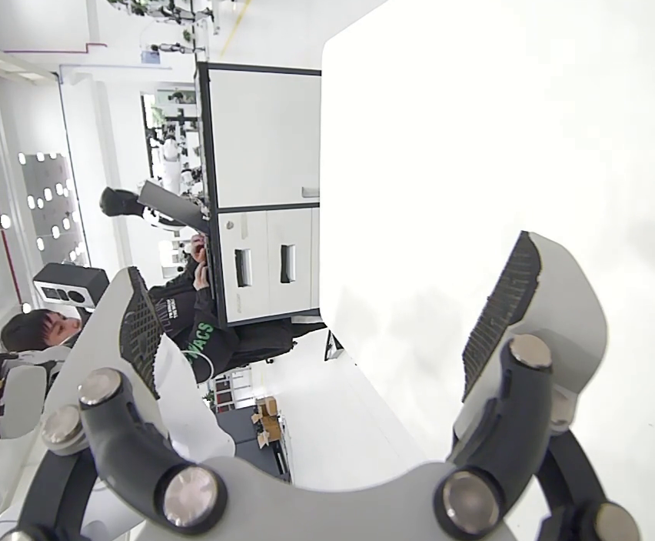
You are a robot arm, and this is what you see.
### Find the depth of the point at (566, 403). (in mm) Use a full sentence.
The estimated depth of the point at (566, 403) from the camera is 75 mm.

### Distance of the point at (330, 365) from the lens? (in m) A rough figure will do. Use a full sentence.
Relative to the camera, the point at (330, 365) sits at a depth of 3.07 m.

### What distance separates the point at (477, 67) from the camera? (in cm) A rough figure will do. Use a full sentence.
In camera coordinates, the point at (477, 67) has a depth of 34 cm.

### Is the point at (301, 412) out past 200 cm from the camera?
Yes

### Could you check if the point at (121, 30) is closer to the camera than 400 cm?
No

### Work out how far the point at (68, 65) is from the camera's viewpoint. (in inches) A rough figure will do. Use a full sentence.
The point at (68, 65) lies at roughly 202 in from the camera.

